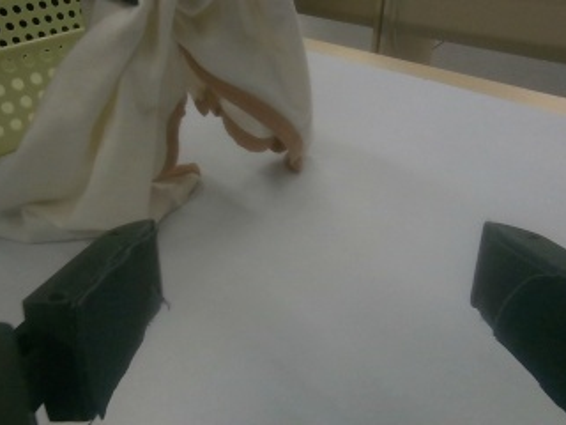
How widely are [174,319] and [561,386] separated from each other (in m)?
0.170

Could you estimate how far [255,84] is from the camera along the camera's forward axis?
233 millimetres

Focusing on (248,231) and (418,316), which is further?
(248,231)

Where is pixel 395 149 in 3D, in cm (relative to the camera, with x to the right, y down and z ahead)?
(9.2, -5.2, 31.6)

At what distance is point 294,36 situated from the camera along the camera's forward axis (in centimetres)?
23.2

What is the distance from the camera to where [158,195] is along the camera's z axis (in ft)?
0.844

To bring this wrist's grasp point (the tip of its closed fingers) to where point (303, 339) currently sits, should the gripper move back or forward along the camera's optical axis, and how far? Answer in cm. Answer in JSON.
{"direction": "forward", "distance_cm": 7.5}

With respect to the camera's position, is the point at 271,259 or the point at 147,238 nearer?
the point at 147,238

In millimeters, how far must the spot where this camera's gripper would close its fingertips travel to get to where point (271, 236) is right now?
131

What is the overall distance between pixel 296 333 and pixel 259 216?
0.091 metres

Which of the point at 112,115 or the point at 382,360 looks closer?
the point at 382,360

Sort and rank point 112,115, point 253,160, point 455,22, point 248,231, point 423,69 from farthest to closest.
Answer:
1. point 455,22
2. point 423,69
3. point 253,160
4. point 248,231
5. point 112,115

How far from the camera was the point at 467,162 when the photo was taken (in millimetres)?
300

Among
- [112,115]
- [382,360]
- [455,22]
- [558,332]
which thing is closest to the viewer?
[558,332]

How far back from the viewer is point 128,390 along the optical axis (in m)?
0.169

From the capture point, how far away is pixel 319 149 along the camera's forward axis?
1.046ft

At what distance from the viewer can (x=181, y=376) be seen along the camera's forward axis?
17.4 centimetres

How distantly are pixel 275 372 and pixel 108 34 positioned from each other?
0.610ft

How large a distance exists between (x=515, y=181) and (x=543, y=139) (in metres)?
0.079

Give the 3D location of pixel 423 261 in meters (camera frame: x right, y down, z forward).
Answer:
(0.082, 0.028, 0.223)

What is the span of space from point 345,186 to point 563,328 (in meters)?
0.218

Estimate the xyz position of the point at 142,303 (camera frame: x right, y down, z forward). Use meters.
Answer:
(-0.031, 0.020, 0.083)

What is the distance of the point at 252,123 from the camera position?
0.261 metres

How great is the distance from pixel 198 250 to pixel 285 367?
0.092 metres

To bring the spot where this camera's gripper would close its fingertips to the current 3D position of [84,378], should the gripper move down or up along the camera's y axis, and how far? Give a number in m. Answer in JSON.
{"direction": "down", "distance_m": 0.019}

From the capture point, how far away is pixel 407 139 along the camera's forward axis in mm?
329

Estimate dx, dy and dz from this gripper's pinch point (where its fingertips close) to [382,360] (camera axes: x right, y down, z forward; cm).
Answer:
(3.8, 6.0, 6.6)
